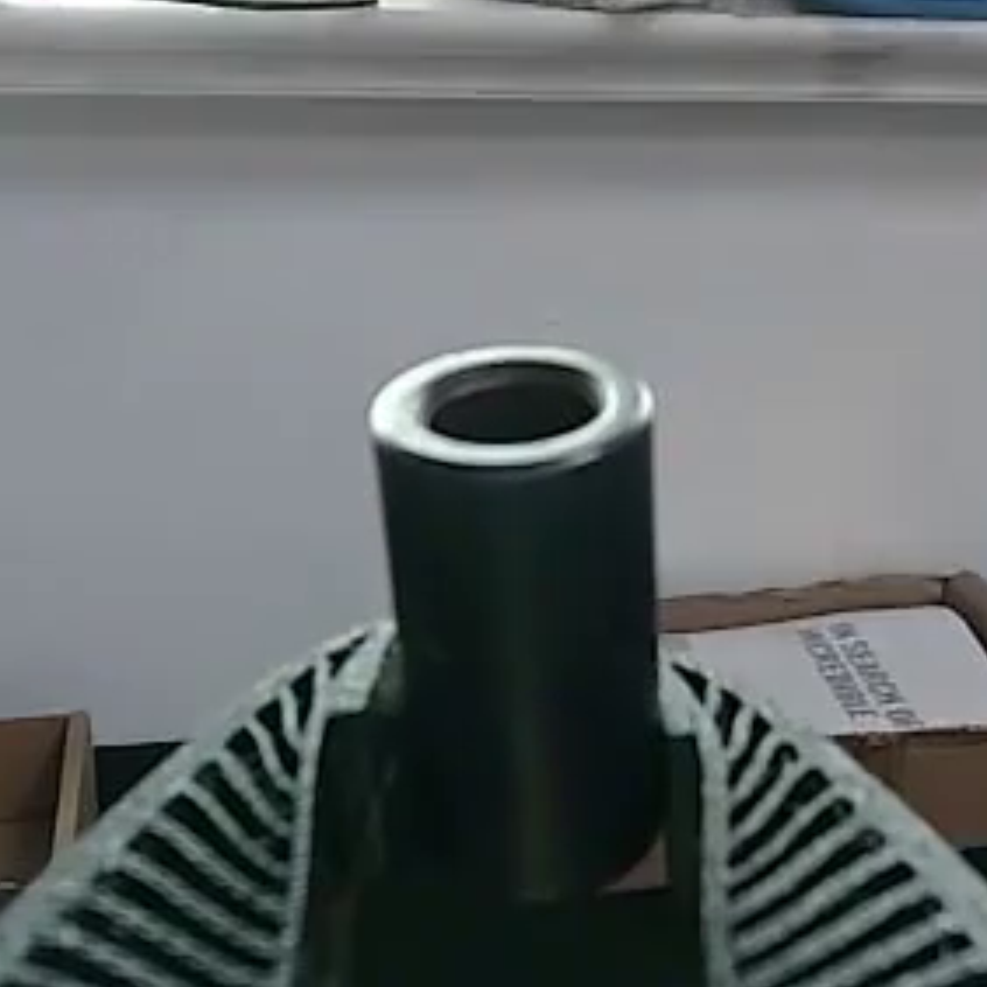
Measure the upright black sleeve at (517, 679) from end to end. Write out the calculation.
Actual size ~ 4.3 cm
Edges: (509, 347), (523, 896)
Apparent size = sqrt((523 - 509)**2 + (896 - 347)**2) = 549 px
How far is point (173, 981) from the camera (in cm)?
9.4
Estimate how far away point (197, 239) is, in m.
0.54
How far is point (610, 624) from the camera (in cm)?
11.8
